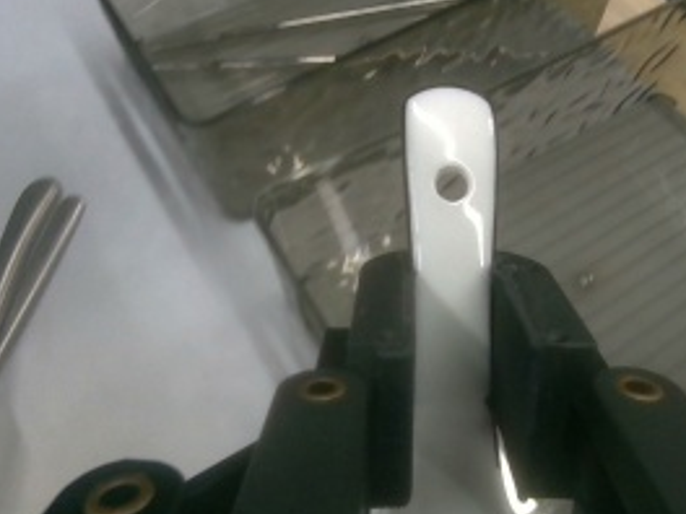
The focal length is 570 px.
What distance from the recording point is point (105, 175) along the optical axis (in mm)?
314

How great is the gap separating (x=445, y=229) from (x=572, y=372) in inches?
1.08

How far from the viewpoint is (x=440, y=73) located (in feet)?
0.922

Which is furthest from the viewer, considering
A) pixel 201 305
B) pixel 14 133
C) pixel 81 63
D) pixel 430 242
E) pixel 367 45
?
pixel 81 63

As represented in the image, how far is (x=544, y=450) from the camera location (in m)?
0.070

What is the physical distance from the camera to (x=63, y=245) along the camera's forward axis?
294 mm

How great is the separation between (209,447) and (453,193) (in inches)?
7.78

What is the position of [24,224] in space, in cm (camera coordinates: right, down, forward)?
(-15.7, -1.6, 29.6)

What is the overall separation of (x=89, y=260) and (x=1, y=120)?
0.112 metres

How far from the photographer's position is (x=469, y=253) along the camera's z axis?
83 millimetres

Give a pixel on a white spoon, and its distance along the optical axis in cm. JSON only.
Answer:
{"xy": [448, 227], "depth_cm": 8.4}

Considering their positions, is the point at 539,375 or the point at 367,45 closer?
the point at 539,375

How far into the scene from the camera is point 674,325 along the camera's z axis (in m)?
0.255

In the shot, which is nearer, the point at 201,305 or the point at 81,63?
the point at 201,305

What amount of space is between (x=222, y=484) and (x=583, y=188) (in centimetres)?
27.8

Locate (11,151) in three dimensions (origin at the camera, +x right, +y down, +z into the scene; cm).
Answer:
(-17.8, -5.7, 32.4)

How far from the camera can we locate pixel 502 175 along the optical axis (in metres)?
0.299

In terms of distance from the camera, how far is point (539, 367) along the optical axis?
0.227 feet
